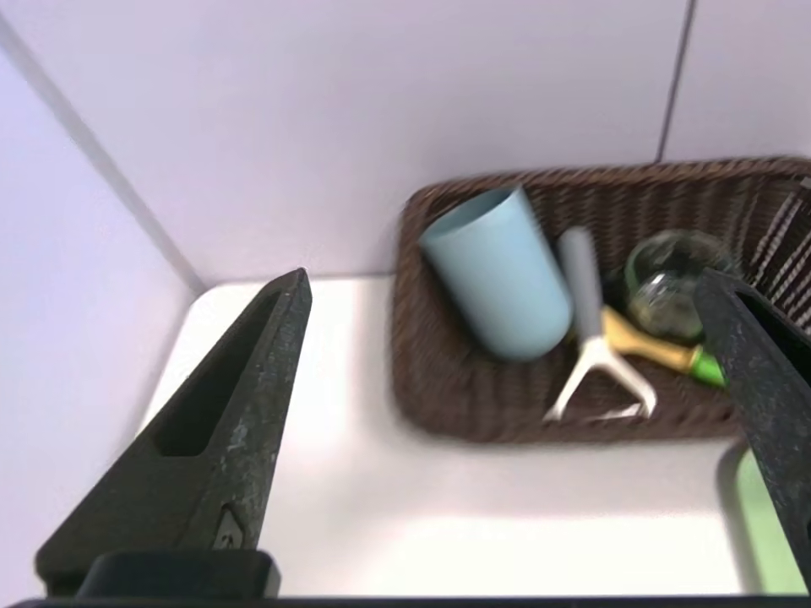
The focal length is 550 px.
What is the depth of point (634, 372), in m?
0.389
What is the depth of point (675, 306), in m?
0.400
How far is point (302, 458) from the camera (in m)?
0.394
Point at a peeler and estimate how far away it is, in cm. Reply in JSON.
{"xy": [600, 357], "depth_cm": 37.3}
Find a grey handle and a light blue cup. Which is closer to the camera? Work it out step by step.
Grey handle: at (574, 243), depth ≈ 39.6 cm
Light blue cup: at (483, 246), depth ≈ 33.6 cm
Depths: 33.6 < 39.6
Closer to the camera: light blue cup
